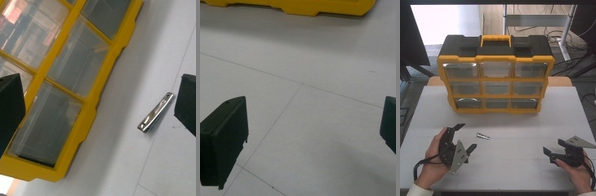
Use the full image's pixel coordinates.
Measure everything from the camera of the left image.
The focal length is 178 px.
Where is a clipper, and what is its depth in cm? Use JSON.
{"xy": [155, 112], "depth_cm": 20.7}
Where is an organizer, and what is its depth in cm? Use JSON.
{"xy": [37, 82], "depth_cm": 25.7}
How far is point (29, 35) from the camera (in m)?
0.253
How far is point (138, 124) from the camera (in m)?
0.228
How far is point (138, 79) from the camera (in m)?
0.269
